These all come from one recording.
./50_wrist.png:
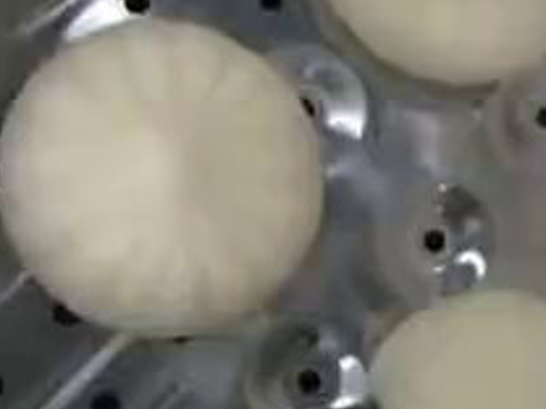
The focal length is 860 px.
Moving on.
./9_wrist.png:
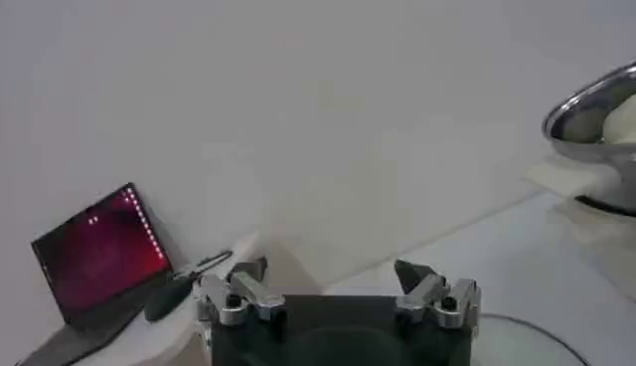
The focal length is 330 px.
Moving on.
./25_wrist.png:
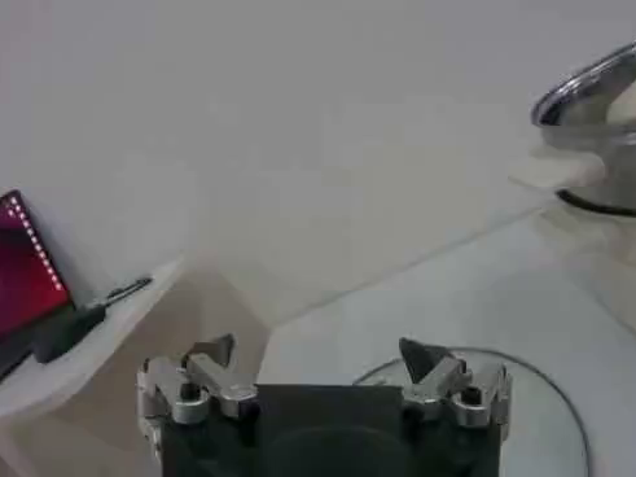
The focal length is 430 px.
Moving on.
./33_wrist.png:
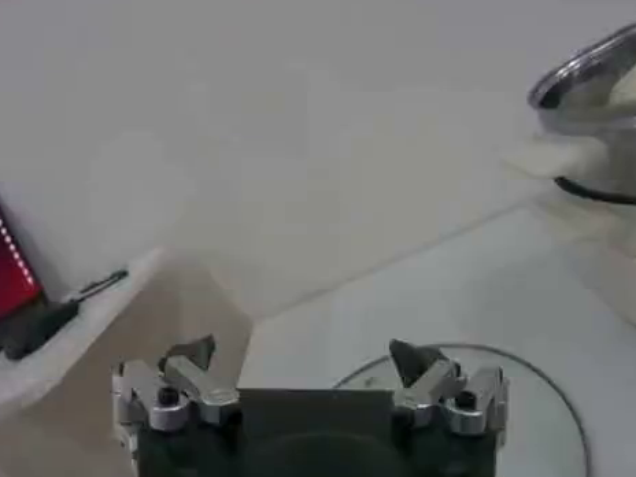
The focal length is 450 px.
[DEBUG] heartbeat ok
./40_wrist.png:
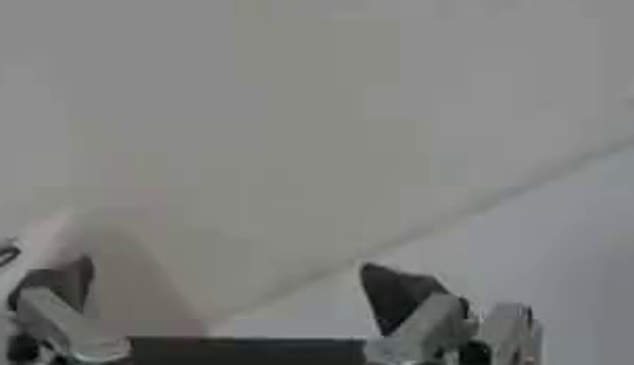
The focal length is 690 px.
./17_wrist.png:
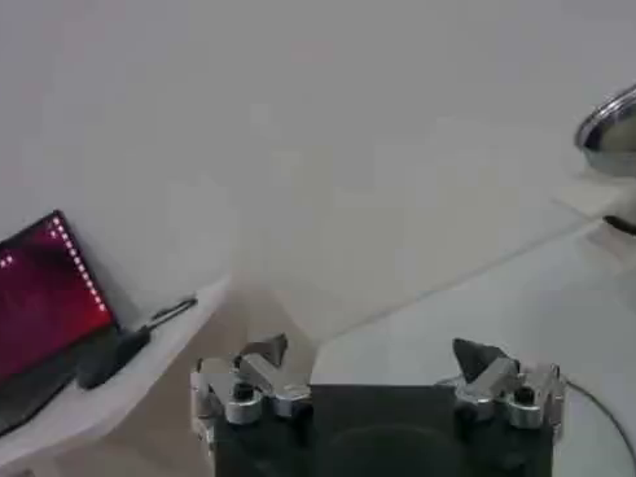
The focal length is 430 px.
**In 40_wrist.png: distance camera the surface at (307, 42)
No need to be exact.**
~696 mm

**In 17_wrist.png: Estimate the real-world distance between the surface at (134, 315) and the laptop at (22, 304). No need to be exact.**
~198 mm

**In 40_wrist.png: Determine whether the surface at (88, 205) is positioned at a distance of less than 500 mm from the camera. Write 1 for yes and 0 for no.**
0

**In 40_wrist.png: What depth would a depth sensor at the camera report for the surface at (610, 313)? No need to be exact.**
~560 mm

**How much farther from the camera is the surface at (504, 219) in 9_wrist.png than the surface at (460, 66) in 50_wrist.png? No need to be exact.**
433 mm

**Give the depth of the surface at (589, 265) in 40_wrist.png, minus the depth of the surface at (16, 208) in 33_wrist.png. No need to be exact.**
-136 mm

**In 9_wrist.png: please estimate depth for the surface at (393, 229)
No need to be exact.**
~738 mm

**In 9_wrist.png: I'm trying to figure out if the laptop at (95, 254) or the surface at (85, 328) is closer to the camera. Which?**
the surface at (85, 328)

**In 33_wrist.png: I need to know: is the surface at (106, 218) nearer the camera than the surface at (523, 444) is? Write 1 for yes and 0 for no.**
0

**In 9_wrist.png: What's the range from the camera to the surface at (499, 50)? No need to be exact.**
~602 mm

